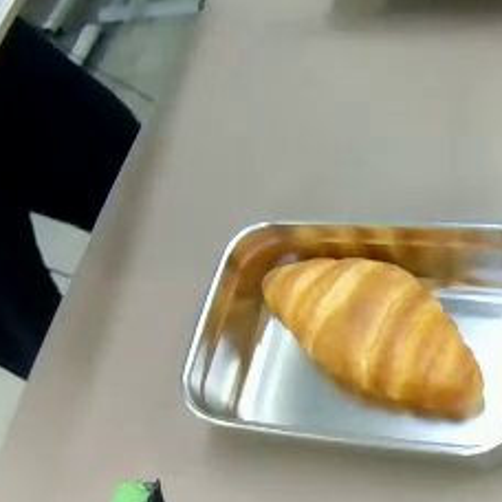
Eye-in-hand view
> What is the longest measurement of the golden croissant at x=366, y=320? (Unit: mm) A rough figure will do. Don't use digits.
One hundred twenty-five millimetres.
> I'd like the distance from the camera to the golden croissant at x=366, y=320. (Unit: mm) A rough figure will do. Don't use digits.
Four hundred twenty-one millimetres.
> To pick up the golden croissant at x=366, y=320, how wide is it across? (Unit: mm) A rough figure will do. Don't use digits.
Seventy millimetres.
